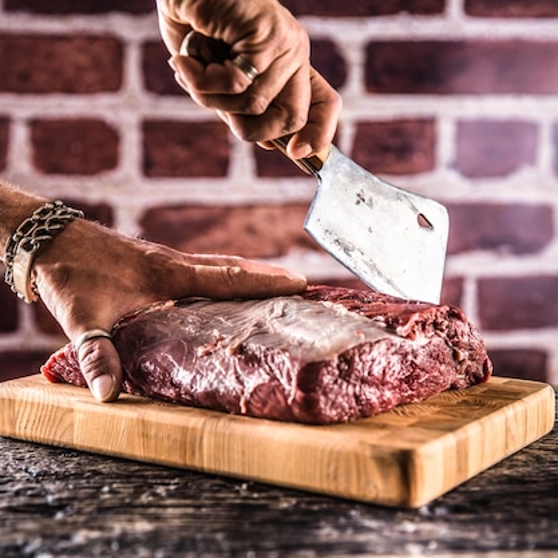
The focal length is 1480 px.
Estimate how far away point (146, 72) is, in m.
1.248
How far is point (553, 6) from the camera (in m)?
1.284
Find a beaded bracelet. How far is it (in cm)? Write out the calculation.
Pixel: (32, 244)
Opposite edges: (11, 288), (58, 201)
Span in the image = √((58 − 11)² + (288 − 201)²) = 99 px
Physical span ≈ 6.8 cm
Depth = focal length × physical span ÷ span in the image = 1480 × 6.8 ÷ 99 = 101.7 cm
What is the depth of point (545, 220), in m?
1.289
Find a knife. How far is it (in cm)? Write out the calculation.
Pixel: (363, 213)
Opposite edges: (186, 36), (438, 301)
Span in the image = √((438 − 186)² + (301 − 36)²) = 366 px
Physical span ≈ 25.0 cm
Depth = focal length × physical span ÷ span in the image = 1480 × 25.0 ÷ 366 = 101.1 cm
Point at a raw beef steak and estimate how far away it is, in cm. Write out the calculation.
Pixel: (295, 355)
Opposite edges: (42, 367), (483, 351)
Span in the image = √((483 − 42)² + (367 − 351)²) = 441 px
Physical span ≈ 27.5 cm
Depth = focal length × physical span ÷ span in the image = 1480 × 27.5 ÷ 441 = 92.3 cm
